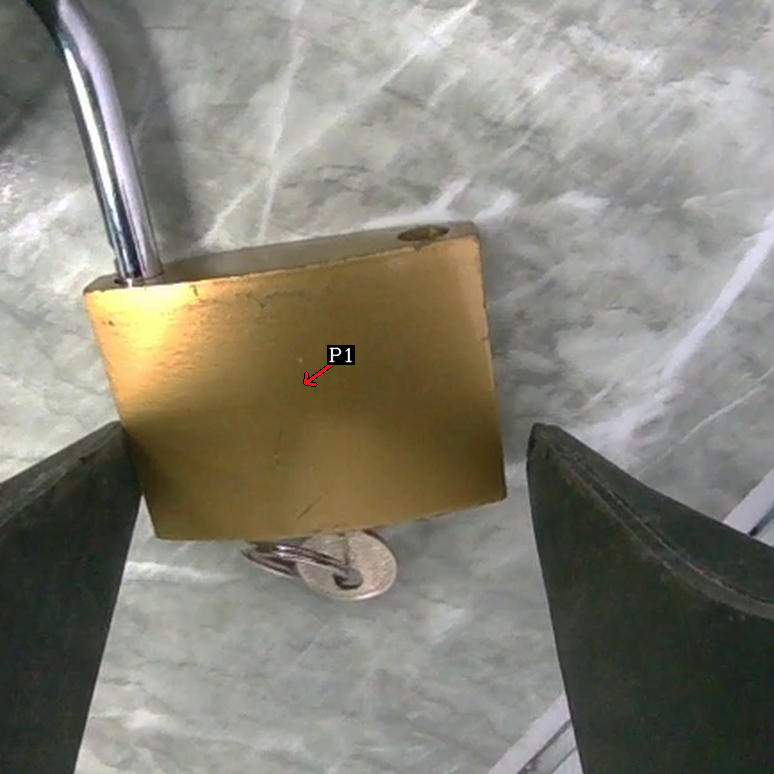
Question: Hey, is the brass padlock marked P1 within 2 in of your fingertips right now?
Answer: Yes.

